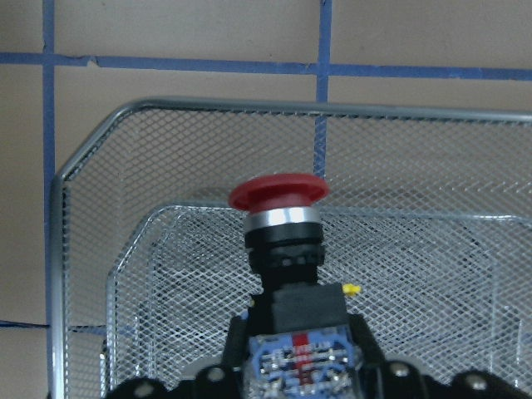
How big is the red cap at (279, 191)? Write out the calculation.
True size ~ 4.3 cm
Endpoints: (229, 198), (327, 185)
Size in the image = sqrt((327 - 229)**2 + (198 - 185)**2) = 99 px
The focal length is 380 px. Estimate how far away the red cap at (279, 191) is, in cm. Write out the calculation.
Distance = focal length * true size / size in the image = 380 * 4.3 / 99 = 16.5 cm
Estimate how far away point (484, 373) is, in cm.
10.6
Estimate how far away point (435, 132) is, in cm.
33.5
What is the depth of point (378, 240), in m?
0.334
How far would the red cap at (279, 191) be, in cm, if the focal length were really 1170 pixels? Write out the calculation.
Distance = focal length * true size / size in the image = 1170 * 4.3 / 99 = 50.8 cm
